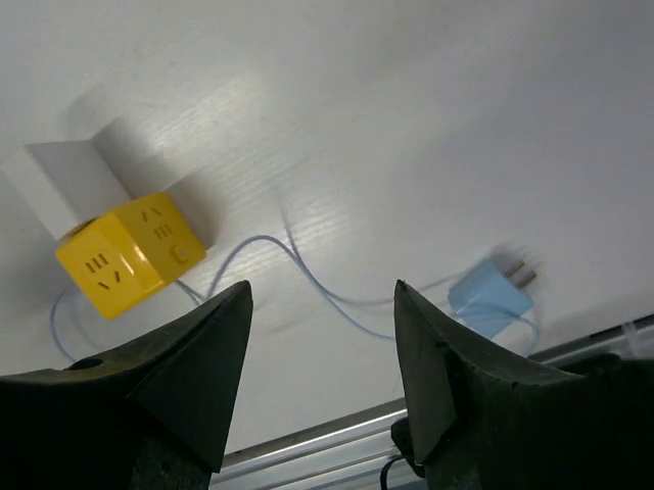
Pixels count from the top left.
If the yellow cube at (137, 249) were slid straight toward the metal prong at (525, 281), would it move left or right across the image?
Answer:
right
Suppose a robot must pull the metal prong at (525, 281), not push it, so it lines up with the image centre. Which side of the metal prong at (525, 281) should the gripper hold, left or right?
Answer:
left
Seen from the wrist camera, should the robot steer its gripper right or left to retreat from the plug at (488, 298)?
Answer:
left
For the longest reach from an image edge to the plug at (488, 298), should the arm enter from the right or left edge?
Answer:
left
